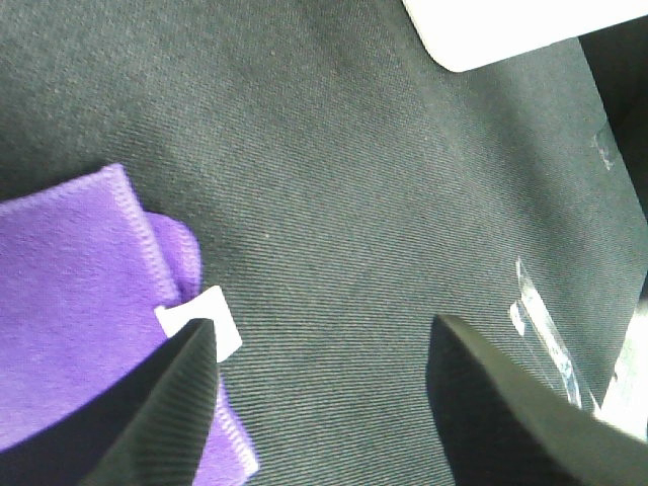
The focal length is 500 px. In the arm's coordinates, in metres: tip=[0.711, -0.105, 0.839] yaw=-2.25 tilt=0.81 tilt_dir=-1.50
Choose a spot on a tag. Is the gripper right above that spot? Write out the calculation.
Tag: at (225, 331)
Going straight down, the gripper lands at: (157, 327)
Error right in the picture ~ 0.027 m
Error up in the picture ~ -0.002 m
Picture right, in the arm's axes = (cos(yaw), sin(yaw)) = (cos(-2.25), sin(-2.25)) = (-0.628, -0.778)
Picture up, in the arm's axes = (-sin(yaw), cos(yaw)) = (0.778, -0.628)
Move = error right * picture right + error up * picture up = 0.027 * (-0.628, -0.778) + (-0.002) * (0.778, -0.628) = (-0.019, -0.020) m
New position = tip + move = (0.711, -0.105) + (-0.019, -0.020) = (0.692, -0.125) m
Length of the move = sqrt((-0.019)**2 + (-0.020)**2) = 0.028 m
Lined up (within 0.02 m)? 0.028 >= 0.02, so no
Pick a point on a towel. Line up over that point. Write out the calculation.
Towel: at (71, 305)
Going straight down, the gripper lands at: (157, 327)
Error right in the picture ~ -0.034 m
Error up in the picture ~ 0.009 m
Picture right, in the arm's axes = (cos(yaw), sin(yaw)) = (cos(-2.25), sin(-2.25)) = (-0.628, -0.778)
Picture up, in the arm's axes = (-sin(yaw), cos(yaw)) = (0.778, -0.628)
Move = error right * picture right + error up * picture up = -0.034 * (-0.628, -0.778) + 0.009 * (0.778, -0.628) = (0.028, 0.021) m
New position = tip + move = (0.711, -0.105) + (0.028, 0.021) = (0.739, -0.084) m
Length of the move = sqrt(0.028**2 + 0.021**2) = 0.035 m
Lined up to begin with (within 0.02 m)? 0.035 >= 0.02, so no
